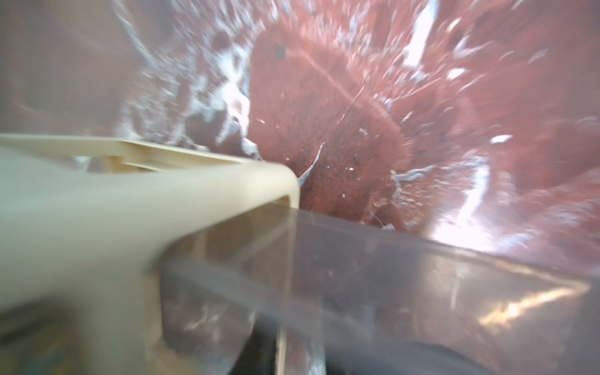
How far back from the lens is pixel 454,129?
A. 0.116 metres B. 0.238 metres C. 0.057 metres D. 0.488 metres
A
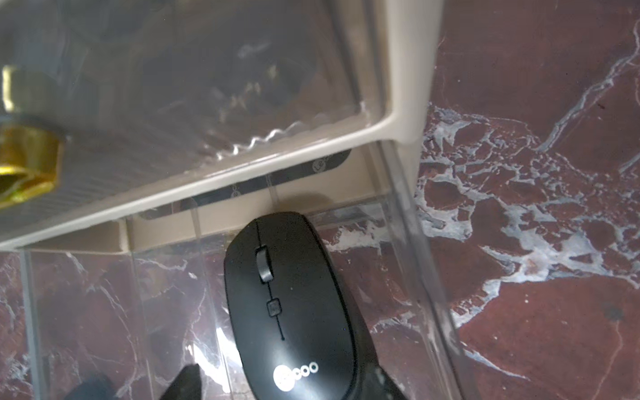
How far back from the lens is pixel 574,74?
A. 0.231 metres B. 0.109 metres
A
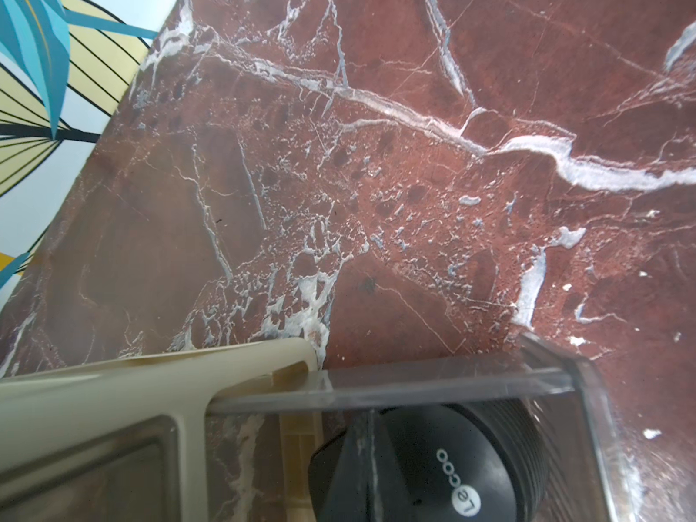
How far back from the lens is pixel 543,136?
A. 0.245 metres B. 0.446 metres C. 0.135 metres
C
